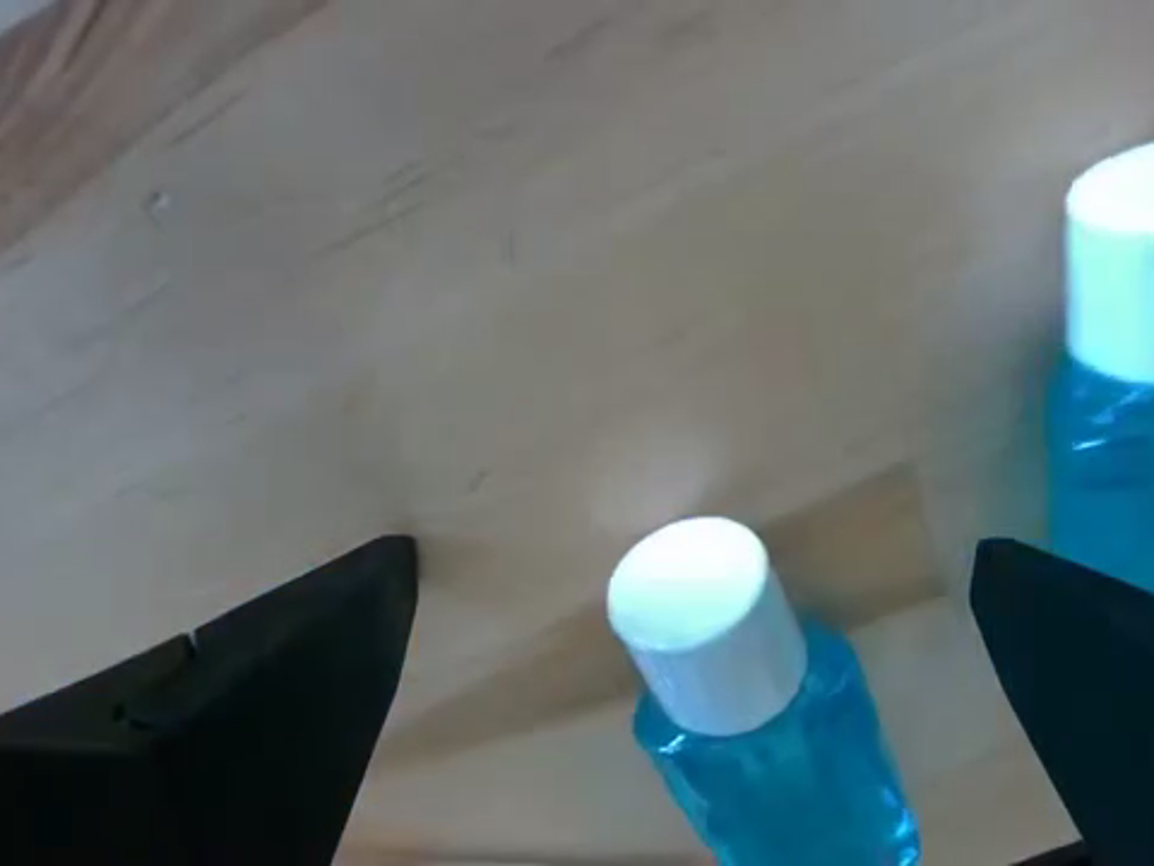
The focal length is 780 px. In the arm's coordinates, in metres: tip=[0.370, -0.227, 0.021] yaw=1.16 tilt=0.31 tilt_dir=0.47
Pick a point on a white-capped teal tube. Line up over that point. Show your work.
White-capped teal tube: pixel (751, 694)
Where the gripper would land: (688, 575)
Error right in the image ~ 0.004 m
Error up in the image ~ -0.007 m
Image right, in the arm's axes = (cos(yaw), sin(yaw)) = (cos(1.16), sin(1.16)) = (0.399, 0.917)
Image up, in the arm's axes = (-sin(yaw), cos(yaw)) = (-0.917, 0.399)
Move = error right * image right + error up * image up = 0.004 * (0.399, 0.917) + (-0.007) * (-0.917, 0.399) = (0.008, 0.001) m
Goal = tip + move = (0.370, -0.227) + (0.008, 0.001) = (0.378, -0.226) m
Length of the move = sqrt(0.008**2 + 0.001**2) = 0.008 m
Already lined up (within 0.02 m)? 0.008 < 0.02, so yes
